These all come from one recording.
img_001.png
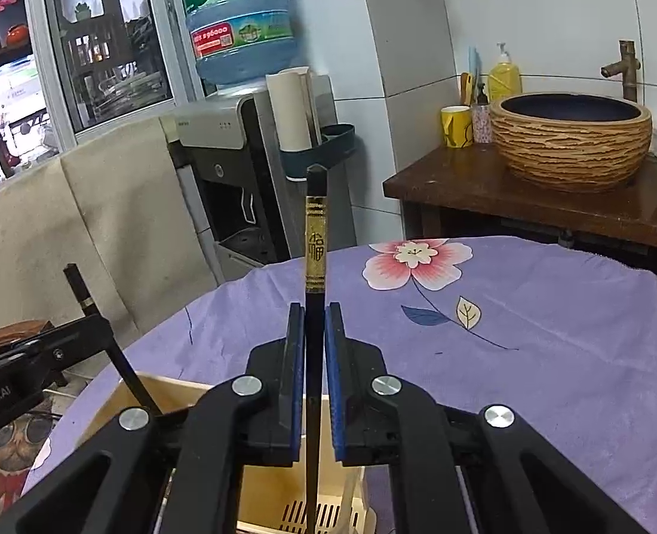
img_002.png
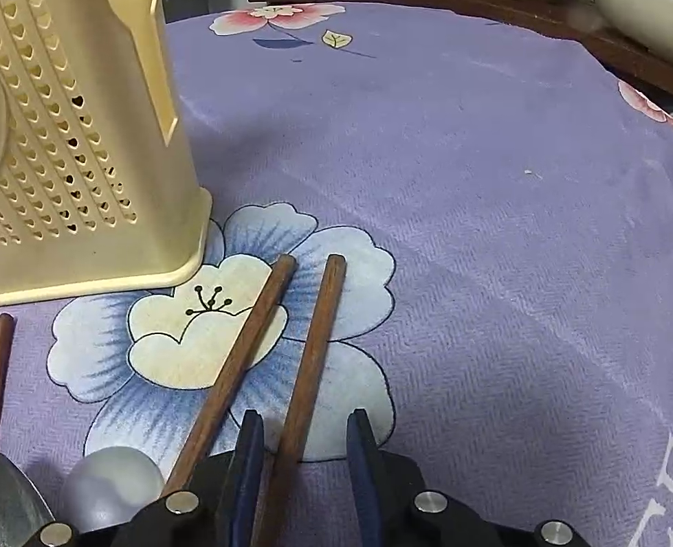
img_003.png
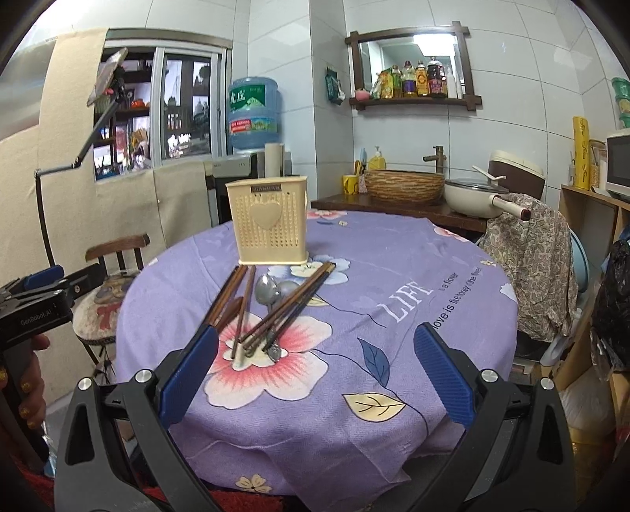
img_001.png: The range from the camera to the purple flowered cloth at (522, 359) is 12.9 in.
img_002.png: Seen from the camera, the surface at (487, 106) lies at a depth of 10.1 in.
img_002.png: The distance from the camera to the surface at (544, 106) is 10.2 in.
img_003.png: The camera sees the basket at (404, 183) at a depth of 35.6 in.
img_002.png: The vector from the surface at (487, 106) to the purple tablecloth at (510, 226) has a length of 4.8 in.
